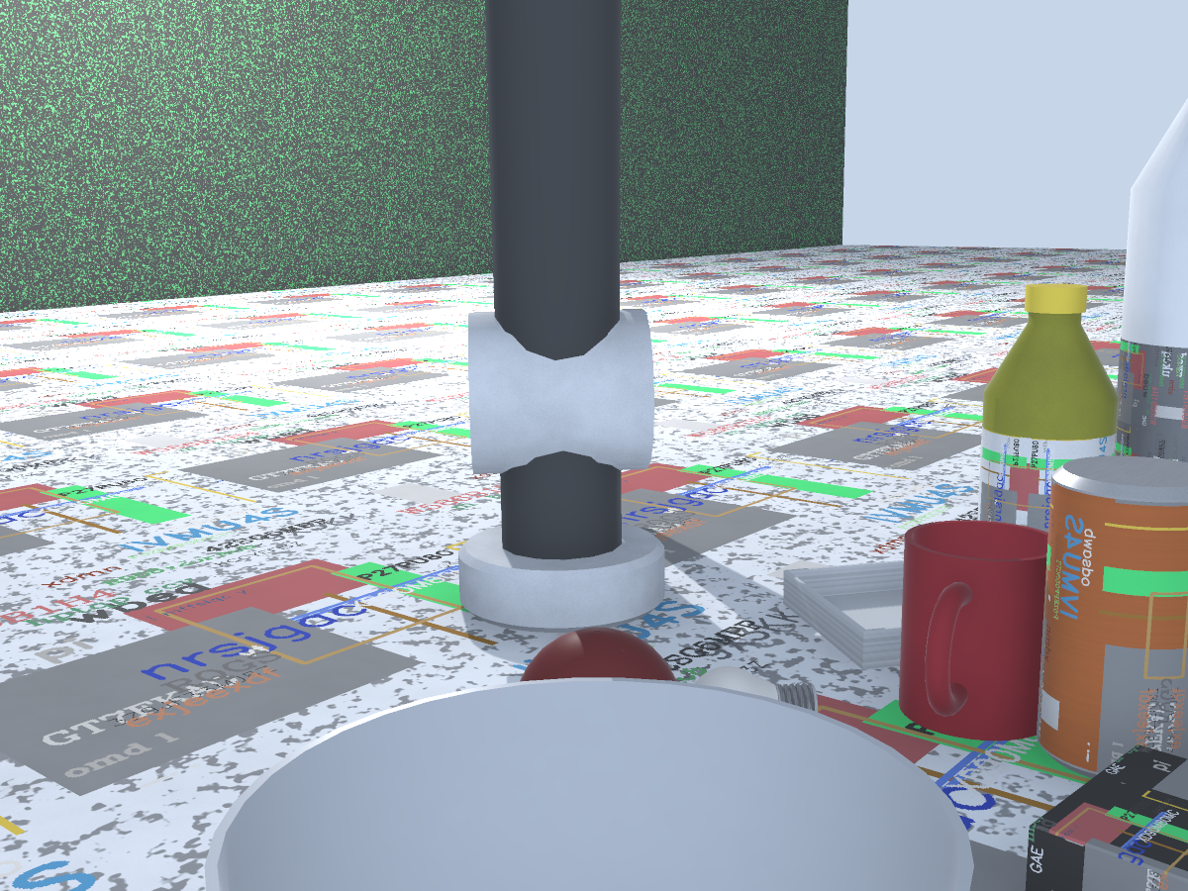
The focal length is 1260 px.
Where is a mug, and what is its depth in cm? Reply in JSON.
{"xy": [983, 629], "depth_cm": 53.6}
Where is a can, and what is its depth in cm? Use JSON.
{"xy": [1115, 612], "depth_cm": 48.8}
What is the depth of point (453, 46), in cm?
362.1
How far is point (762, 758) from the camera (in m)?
0.405
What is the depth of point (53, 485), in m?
1.058
